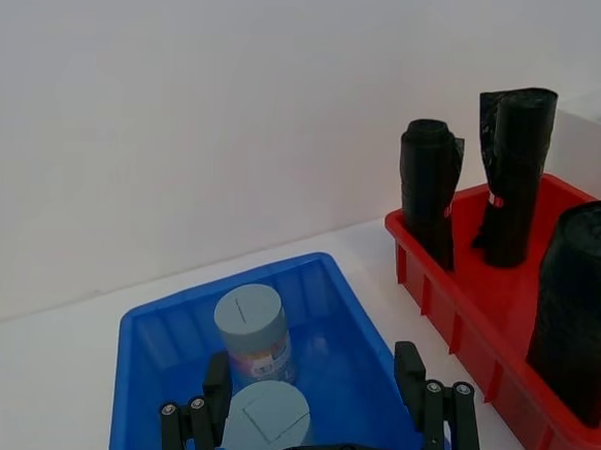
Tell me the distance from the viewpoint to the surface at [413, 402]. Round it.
0.16 meters
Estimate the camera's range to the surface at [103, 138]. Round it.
0.37 meters
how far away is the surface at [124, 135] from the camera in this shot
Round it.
0.37 meters
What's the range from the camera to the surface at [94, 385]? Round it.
0.35 meters
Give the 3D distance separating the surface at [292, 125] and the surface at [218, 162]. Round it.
0.08 meters
